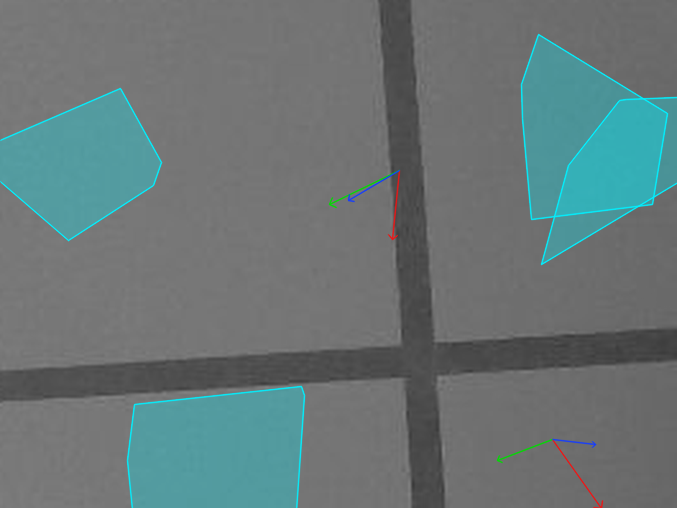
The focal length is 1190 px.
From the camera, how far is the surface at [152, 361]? Depth: 36.4 cm.
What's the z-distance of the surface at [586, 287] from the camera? Approximately 35.6 cm.
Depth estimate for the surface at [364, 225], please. Close to 36.5 cm.
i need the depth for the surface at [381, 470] Estimated at 35.3 cm.
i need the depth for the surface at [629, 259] About 35.6 cm.
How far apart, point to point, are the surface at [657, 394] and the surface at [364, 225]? Approximately 10.1 cm.
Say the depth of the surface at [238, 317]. About 36.4 cm.
